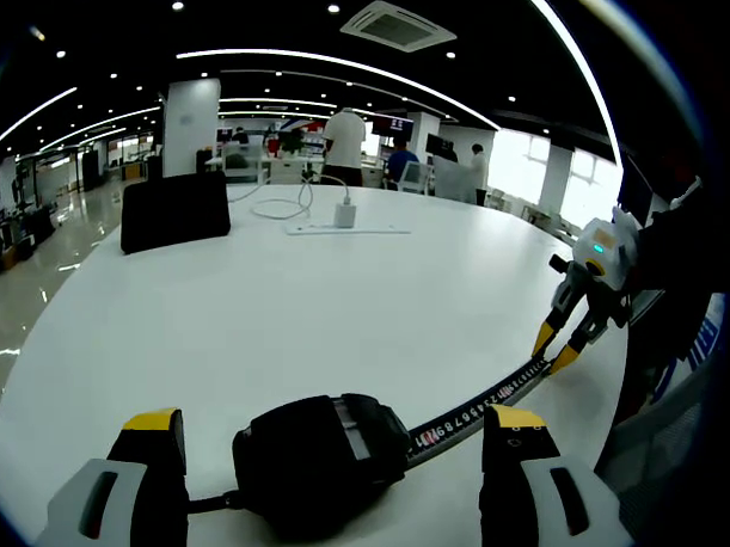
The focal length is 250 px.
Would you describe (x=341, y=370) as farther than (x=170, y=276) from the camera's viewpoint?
No

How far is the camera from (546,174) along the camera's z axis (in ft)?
12.403

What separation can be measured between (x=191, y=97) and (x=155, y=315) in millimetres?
5602

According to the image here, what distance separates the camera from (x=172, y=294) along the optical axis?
24.8 centimetres

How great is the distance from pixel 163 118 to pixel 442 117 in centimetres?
634.6

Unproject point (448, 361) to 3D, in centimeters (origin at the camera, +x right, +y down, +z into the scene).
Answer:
(8.7, 8.9, 24.0)

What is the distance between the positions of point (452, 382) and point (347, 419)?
16.5 centimetres

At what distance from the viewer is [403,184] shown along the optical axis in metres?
2.919

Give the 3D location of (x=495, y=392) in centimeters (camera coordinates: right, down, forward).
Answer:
(12.4, 10.8, 19.6)

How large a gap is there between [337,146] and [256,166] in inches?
38.93

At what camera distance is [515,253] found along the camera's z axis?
66.3 cm

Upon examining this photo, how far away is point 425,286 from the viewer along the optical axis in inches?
14.81

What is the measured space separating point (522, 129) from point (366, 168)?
150.12 inches

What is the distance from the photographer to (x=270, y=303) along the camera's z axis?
27.3cm

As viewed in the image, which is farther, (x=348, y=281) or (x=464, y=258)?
(x=464, y=258)

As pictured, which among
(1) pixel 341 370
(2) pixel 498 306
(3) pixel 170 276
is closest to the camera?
(1) pixel 341 370

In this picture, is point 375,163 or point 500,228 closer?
point 500,228

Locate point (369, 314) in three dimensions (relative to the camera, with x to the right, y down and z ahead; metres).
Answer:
(0.006, 0.047, 0.289)

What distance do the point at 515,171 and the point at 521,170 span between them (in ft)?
0.490

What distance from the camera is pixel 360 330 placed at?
0.261 meters

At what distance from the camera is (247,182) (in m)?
2.648

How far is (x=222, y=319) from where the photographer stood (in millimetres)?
233

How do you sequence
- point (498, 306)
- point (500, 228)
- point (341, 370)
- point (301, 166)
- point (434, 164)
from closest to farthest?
point (341, 370), point (498, 306), point (500, 228), point (434, 164), point (301, 166)
